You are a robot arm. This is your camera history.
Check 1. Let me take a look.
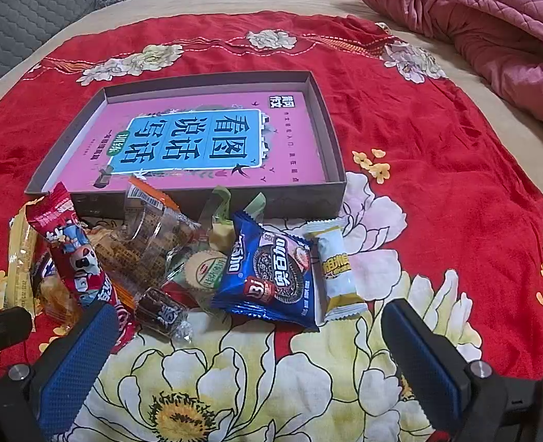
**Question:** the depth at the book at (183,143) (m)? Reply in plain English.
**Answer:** Approximately 0.334 m.

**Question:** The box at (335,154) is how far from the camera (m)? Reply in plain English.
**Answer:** Looks like 0.286 m.

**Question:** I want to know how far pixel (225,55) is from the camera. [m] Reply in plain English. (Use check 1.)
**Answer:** I'd say 0.482 m.

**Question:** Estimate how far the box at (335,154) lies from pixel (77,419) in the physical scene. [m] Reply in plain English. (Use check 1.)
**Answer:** Just about 0.304 m.

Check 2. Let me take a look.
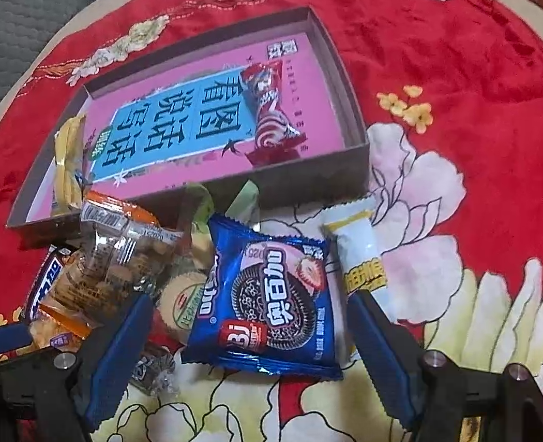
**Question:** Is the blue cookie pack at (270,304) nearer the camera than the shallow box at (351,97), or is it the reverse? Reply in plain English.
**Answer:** The blue cookie pack sits closer.

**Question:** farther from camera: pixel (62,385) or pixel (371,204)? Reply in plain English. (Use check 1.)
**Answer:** It would be pixel (371,204).

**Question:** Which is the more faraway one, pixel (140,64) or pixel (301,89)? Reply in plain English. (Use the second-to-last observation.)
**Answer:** It's pixel (140,64).

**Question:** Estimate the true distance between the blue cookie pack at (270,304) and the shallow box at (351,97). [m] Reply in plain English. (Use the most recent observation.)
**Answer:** Just about 0.136 m.

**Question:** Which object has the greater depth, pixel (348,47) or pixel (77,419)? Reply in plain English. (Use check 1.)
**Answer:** Farther: pixel (348,47)

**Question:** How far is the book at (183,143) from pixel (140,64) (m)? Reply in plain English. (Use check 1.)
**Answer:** 0.280 m

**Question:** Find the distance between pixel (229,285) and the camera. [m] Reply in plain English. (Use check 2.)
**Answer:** 0.134 m or so.

